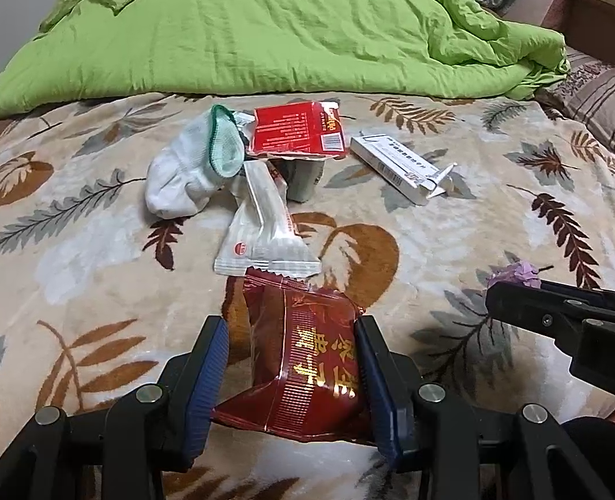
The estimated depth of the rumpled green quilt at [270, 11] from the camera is 550 millimetres.
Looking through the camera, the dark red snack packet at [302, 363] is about 93 millimetres away.
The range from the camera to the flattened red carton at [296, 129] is 307 millimetres.
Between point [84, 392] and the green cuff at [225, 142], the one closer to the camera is point [84, 392].
